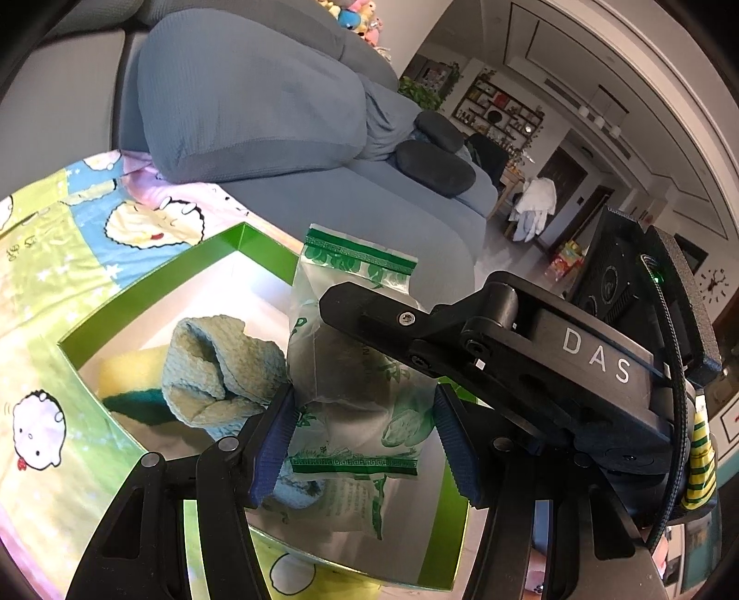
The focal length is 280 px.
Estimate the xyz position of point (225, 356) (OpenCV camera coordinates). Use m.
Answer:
(-0.055, 0.016, 0.101)

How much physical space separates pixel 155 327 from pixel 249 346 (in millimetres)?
148

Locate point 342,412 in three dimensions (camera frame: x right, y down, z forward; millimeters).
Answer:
(-9, 38, 107)

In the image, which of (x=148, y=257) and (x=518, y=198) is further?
(x=518, y=198)

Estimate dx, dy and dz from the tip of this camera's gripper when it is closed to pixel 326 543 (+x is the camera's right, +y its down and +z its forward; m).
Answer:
(-0.028, 0.129, 0.025)

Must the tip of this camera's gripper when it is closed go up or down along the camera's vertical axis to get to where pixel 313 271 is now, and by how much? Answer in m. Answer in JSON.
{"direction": "up", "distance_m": 0.056}

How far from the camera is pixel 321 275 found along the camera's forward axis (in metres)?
0.134

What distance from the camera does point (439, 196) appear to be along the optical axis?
109.2 centimetres

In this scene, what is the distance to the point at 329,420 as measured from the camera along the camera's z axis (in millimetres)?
107

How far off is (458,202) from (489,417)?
127.8 cm

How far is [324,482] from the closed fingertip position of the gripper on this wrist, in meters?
0.063

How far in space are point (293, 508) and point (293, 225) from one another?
0.404m

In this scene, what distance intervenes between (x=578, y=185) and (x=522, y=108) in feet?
4.918

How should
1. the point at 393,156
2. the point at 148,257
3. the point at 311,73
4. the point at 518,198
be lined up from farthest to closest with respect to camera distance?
1. the point at 518,198
2. the point at 393,156
3. the point at 311,73
4. the point at 148,257

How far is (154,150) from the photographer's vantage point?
296 mm

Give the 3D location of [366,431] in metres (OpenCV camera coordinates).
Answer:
(0.000, 0.047, 0.108)

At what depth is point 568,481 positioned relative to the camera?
55 millimetres

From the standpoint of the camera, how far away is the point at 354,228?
0.519m

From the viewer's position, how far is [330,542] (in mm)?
157

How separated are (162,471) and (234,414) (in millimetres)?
47

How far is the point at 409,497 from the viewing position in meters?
0.211

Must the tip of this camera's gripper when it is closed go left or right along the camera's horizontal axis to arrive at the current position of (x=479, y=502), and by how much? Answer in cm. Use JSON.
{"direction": "right", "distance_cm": 3.1}

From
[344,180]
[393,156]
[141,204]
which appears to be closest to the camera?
[141,204]

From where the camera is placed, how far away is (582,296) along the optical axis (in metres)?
0.101

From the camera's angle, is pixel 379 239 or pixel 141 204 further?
pixel 379 239

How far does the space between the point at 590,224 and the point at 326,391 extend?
16.689 feet

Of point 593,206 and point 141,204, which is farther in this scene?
point 593,206
